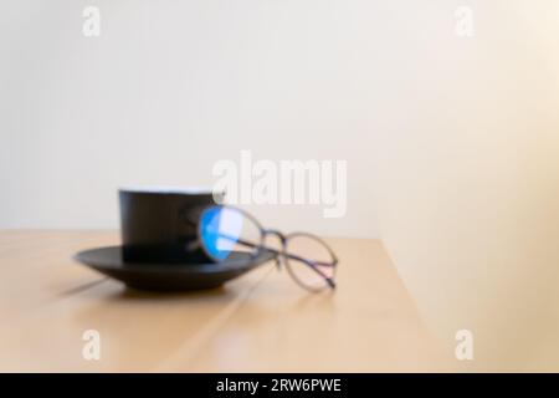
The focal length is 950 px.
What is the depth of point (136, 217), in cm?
72.4
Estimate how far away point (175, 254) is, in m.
0.727
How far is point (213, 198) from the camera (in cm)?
74.1
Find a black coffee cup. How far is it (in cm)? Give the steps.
Position in the image: (162, 224)
Edges: (121, 224), (196, 224)
Size in pixels = 196 − 121 = 75 px
Physical size ≈ 5.8 cm
Distance from the camera = focal length × physical size / size in pixels = 950 × 5.8 / 75 = 73.5 cm
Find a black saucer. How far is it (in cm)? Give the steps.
Position in the image: (169, 271)
Edges: (75, 256), (271, 259)
Size in pixels = √((271 − 75)² + (259 − 256)²) = 196 px
Physical size ≈ 14.9 cm
Distance from the camera = focal length × physical size / size in pixels = 950 × 14.9 / 196 = 72.2 cm
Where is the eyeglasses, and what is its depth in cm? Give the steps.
Position in the image: (254, 238)
Edges: (199, 220), (334, 270)
Size in pixels = √((334 − 199)² + (270 − 220)²) = 144 px
Physical size ≈ 11.5 cm
Distance from the camera = focal length × physical size / size in pixels = 950 × 11.5 / 144 = 75.9 cm
